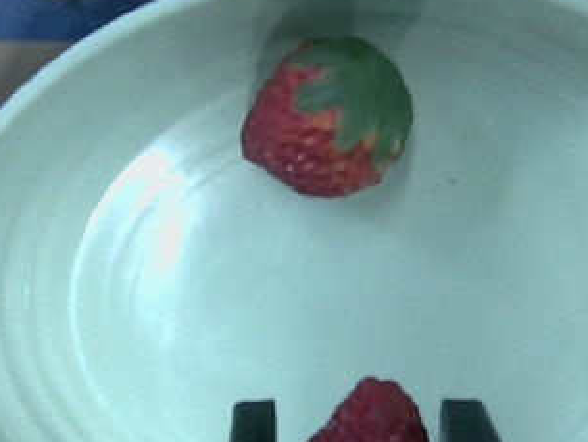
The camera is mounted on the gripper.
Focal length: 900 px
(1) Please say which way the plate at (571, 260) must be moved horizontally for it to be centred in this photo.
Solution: left
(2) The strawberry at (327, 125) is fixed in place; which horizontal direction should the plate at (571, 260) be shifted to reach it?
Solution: left
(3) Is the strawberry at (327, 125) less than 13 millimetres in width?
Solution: No.
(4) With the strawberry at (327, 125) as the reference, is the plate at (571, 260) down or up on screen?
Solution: down
